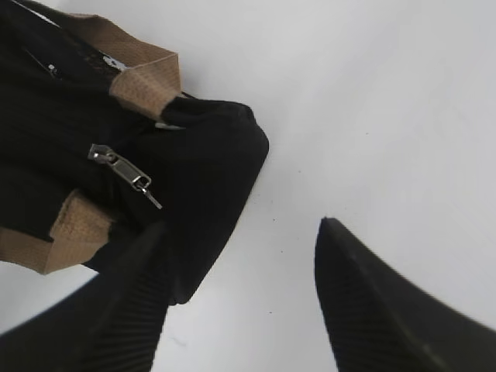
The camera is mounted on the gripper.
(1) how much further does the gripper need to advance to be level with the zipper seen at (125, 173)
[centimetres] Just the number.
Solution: 5.7
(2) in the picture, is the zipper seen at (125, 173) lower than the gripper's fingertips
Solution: no
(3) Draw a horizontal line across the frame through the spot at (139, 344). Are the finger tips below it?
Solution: no
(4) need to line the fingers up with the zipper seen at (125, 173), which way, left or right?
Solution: left
